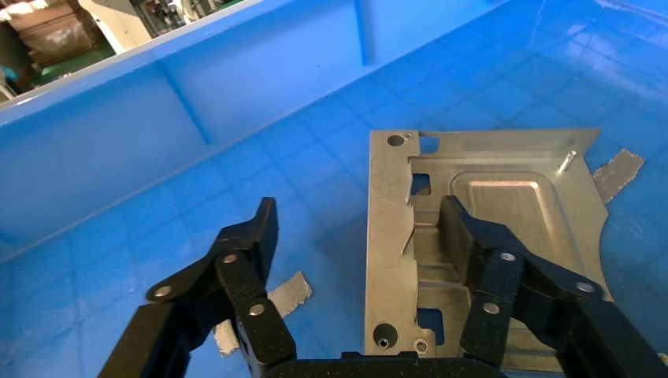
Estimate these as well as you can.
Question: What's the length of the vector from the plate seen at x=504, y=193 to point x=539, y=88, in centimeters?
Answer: 11 cm

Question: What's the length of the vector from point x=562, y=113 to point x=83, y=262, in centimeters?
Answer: 33 cm

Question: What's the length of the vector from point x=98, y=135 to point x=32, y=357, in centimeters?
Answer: 13 cm

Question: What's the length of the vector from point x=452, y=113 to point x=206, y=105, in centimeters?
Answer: 17 cm

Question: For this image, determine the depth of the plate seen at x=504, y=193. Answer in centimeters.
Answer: 19 cm

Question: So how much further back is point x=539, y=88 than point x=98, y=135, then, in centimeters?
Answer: 4 cm

